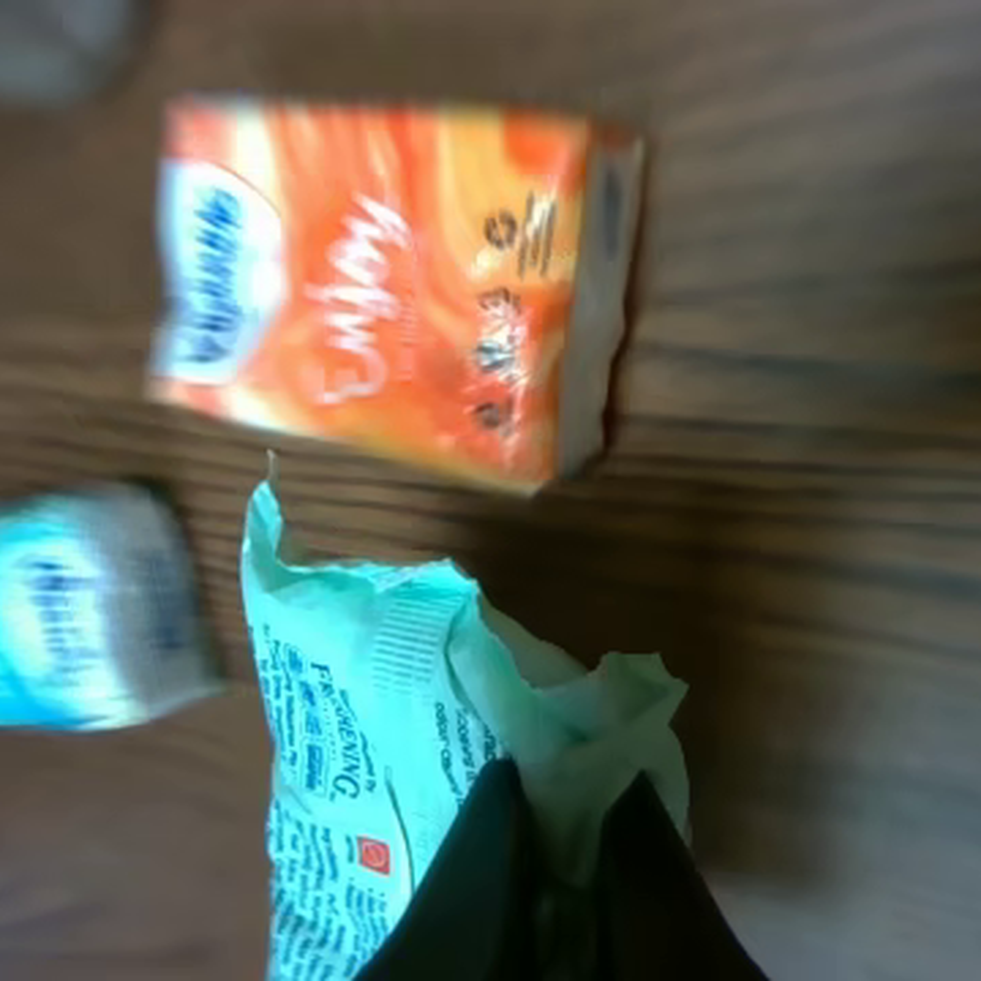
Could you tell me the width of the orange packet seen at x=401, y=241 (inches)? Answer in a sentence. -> The orange packet seen at x=401, y=241 is approximately 1.9 in in width.
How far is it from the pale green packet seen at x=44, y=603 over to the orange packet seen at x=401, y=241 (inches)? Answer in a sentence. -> The Euclidean distance from the pale green packet seen at x=44, y=603 to the orange packet seen at x=401, y=241 measures 4.7 in.
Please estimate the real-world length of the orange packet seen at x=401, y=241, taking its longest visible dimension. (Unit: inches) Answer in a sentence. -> The actual length of the orange packet seen at x=401, y=241 is close to 3.0 in.
